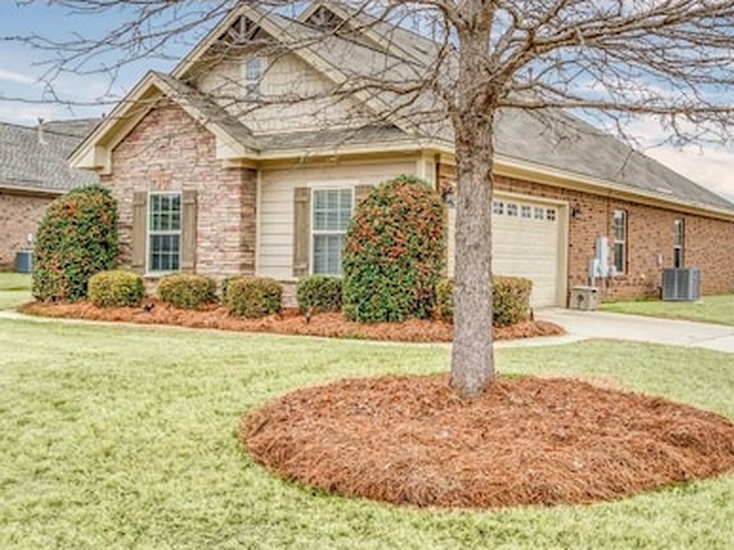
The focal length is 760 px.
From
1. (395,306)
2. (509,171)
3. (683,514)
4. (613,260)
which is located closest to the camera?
(683,514)

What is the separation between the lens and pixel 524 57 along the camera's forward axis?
487 centimetres

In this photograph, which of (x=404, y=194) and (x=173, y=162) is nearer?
(x=404, y=194)

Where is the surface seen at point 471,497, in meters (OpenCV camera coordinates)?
(0.56, 1.19, 4.04)

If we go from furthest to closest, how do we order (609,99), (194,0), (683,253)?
(683,253) > (609,99) > (194,0)

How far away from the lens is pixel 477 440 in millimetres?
4792

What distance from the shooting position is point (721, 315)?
49.6ft

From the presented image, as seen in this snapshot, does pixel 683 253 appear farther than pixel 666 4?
Yes

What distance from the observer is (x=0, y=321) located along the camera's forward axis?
40.3 ft

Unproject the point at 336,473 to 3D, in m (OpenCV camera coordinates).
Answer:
(-0.17, 1.14, 4.41)

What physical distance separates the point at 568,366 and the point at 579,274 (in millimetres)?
8799

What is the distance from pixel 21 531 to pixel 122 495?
595 mm

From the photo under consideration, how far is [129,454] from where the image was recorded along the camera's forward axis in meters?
5.20

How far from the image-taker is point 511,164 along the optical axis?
13174 millimetres

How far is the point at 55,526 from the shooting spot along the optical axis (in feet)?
13.3

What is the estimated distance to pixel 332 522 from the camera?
3.90 m

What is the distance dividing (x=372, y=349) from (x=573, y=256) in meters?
8.39

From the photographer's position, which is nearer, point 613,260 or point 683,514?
point 683,514

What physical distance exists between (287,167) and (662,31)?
380 inches

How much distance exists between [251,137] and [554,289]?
700 cm

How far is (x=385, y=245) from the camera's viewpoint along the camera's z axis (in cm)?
1122

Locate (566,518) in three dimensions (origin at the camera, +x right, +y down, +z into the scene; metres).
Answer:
(1.01, 1.23, 3.81)

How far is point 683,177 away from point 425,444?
22.6 meters
